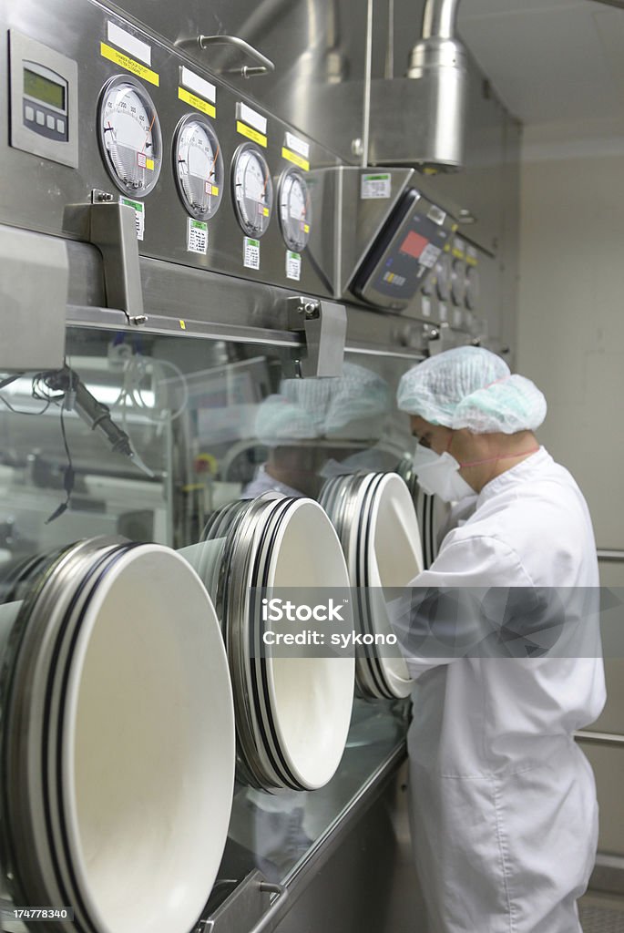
Please determine whether the round gauge dial near x=129, y=137 is closer to the camera than the white face mask near x=439, y=475. (Y/N)
=> Y
please estimate depth for the digital control panel near x=43, y=101
Give it in m.
=> Roughly 1.31 m
Need depth of the point at x=97, y=692 from the camera. Give it in m.
=> Roughly 1.45 m
What depth would a depth sensor at the camera report for the point at x=517, y=286? Give it in m.
=> Roughly 2.25 m
